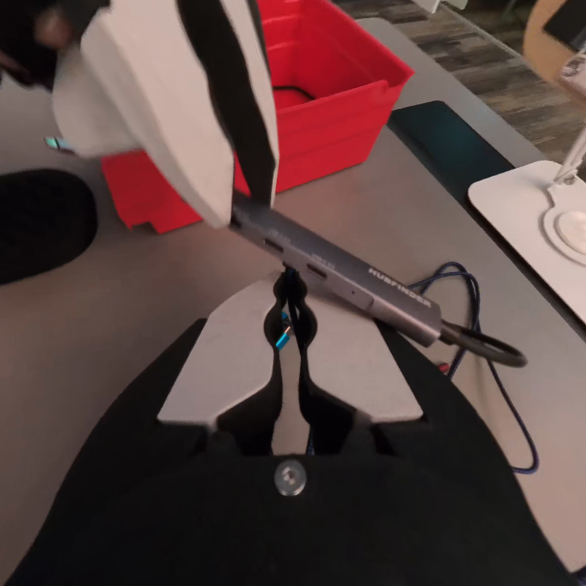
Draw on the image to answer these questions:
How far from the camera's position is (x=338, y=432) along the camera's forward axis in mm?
71

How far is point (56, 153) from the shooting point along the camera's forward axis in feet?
1.061

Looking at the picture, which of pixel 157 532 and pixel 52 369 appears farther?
pixel 52 369

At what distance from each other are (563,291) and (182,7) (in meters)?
0.374

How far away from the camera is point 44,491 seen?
188mm

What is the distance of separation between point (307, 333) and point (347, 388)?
35 millimetres

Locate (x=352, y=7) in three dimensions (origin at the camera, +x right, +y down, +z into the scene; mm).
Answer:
(518, -2445, 2268)

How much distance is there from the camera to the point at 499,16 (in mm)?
2371

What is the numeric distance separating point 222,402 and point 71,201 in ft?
1.028

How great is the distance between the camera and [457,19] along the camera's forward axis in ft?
7.547

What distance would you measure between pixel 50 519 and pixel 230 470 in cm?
3.2

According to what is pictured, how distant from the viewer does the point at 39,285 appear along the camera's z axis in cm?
25.2

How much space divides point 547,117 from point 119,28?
257.7 centimetres

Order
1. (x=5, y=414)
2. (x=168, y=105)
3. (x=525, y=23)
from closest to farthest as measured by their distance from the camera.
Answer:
(x=168, y=105)
(x=5, y=414)
(x=525, y=23)

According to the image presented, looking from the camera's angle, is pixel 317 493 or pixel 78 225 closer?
pixel 317 493

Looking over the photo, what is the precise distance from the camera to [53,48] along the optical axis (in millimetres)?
79

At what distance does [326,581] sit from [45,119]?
521 millimetres

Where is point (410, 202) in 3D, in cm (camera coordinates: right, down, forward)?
(14.2, -10.8, 32.0)

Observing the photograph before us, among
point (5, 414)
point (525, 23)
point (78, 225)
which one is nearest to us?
point (5, 414)

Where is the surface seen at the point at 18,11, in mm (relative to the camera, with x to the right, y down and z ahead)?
(-70, -72, 68)

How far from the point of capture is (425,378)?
0.074m

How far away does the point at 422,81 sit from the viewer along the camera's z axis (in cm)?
43.6

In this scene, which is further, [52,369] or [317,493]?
[52,369]
